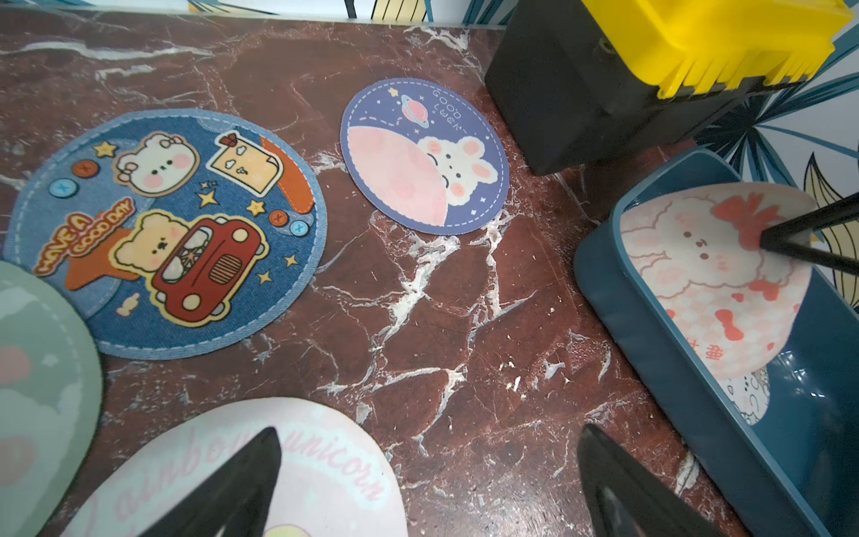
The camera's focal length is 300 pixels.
[request] i wonder if the bear-car coaster seen at x=168, y=220 is wider than 26 centimeters
True or false?
[reply] False
[request] Give me the direct distance from the bunny coaster seen at x=729, y=289 to the red bow seen at x=735, y=209. A rough figure will do. Reply in plain English.
[reply] Estimated: 7 centimeters.
